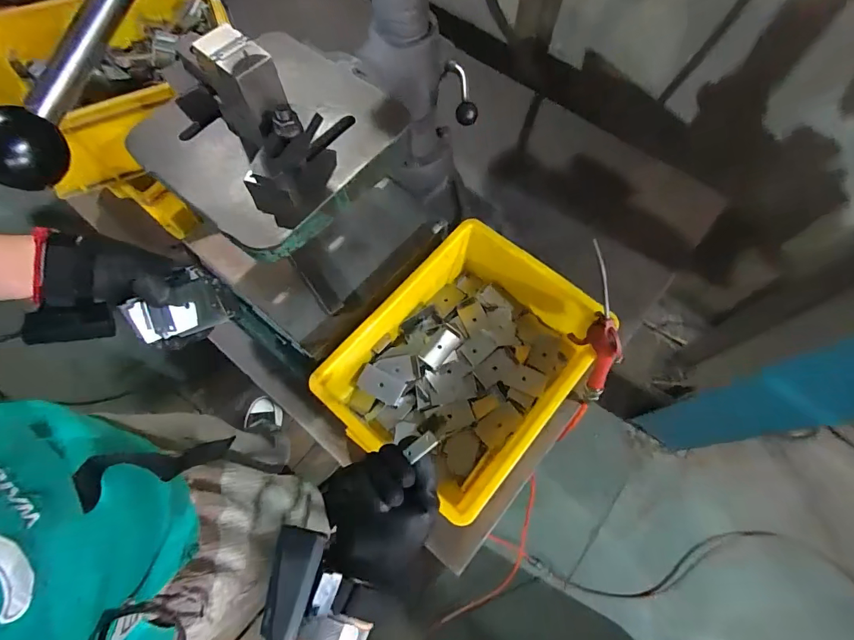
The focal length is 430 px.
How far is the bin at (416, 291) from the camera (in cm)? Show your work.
Endpoints: (530, 254), (366, 450)
Physical size ≈ 36.5 cm
Size in pixels = sqrt((530 - 366)^2 + (450 - 254)^2) = 256 px
Distance from the camera = focal length * physical size / size in pixels = 430 * 36.5 / 256 = 61.3 cm
